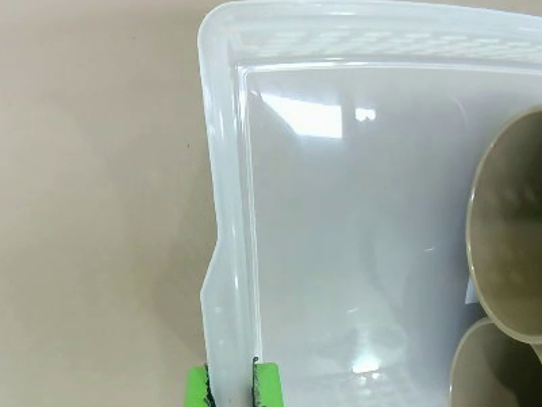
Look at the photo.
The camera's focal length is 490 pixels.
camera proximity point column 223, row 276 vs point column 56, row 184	point column 223, row 276
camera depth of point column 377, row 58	188mm
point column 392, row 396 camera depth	240mm
